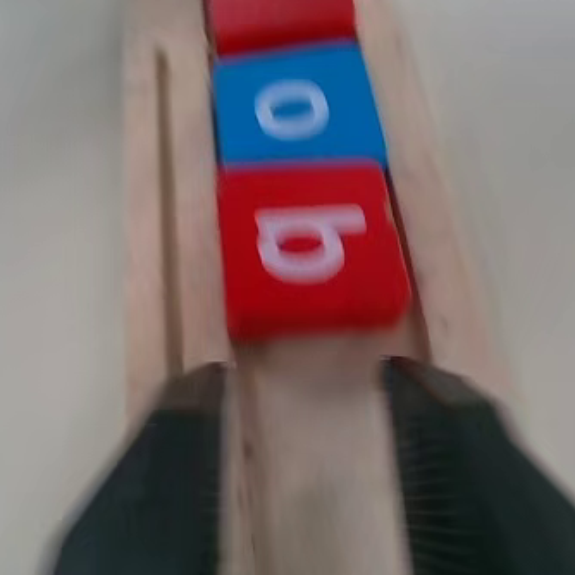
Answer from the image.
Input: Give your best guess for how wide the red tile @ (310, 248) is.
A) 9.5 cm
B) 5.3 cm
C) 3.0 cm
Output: C
